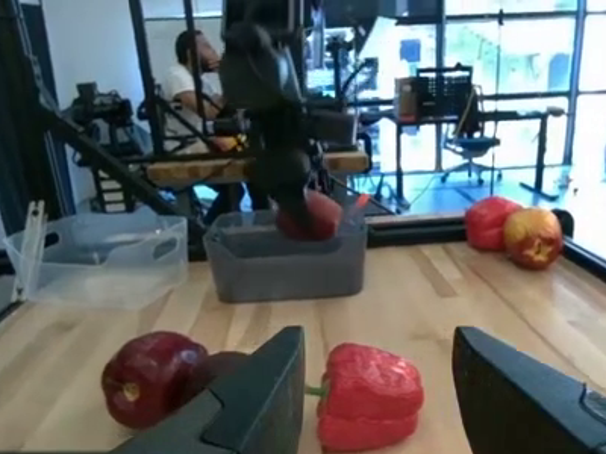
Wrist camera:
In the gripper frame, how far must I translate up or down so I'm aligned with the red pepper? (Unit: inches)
down by 5.5
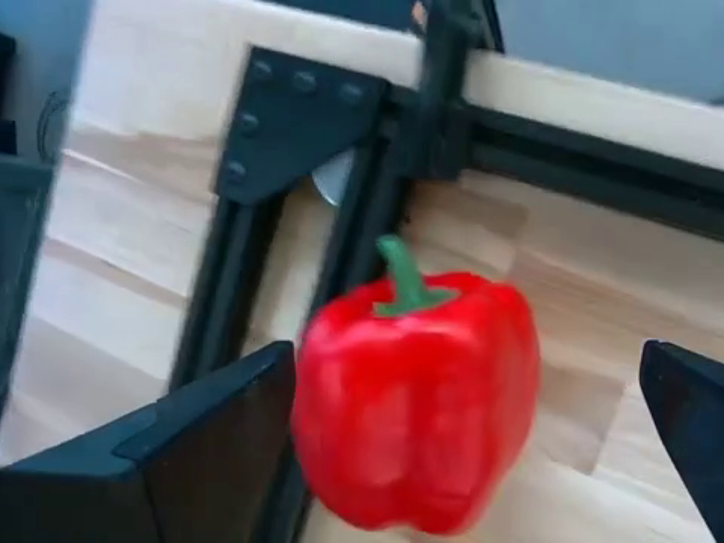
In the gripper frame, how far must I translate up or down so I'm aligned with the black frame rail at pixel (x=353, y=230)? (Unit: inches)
up by 0.3
